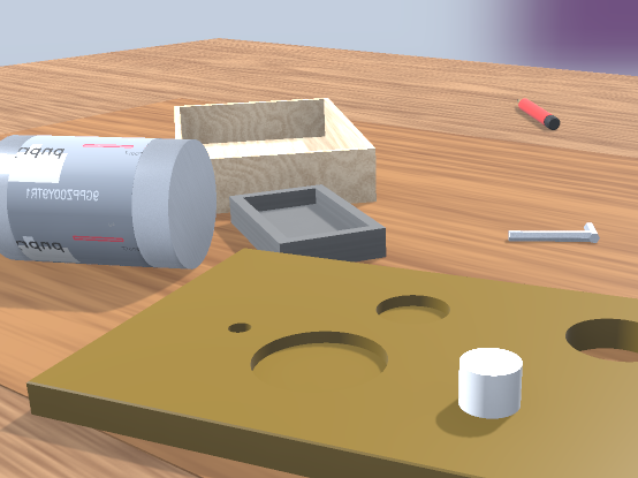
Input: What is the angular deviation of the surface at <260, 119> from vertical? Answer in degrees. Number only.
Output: 0
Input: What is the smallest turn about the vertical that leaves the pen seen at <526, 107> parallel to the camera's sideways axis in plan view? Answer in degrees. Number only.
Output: 86
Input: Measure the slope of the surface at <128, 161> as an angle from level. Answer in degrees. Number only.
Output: 36
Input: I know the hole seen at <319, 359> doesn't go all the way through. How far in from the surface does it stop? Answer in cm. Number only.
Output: 0.4
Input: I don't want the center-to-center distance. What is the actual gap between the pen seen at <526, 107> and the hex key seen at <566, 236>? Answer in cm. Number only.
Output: 22.4
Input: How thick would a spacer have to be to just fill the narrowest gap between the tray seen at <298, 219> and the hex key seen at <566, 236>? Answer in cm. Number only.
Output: 5.8
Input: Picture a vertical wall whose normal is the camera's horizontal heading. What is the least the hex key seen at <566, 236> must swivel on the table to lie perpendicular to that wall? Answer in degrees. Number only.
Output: 82
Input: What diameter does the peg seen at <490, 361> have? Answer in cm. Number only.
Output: 1.7
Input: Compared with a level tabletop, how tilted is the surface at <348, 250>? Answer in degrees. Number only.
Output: 90
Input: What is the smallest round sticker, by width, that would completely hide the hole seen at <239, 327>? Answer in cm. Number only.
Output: 0.8
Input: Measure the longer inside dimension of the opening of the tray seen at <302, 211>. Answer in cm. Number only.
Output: 6.7
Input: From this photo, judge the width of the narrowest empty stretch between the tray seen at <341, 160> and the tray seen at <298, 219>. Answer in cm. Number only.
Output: 0.7
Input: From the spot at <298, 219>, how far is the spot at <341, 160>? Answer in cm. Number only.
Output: 4.9
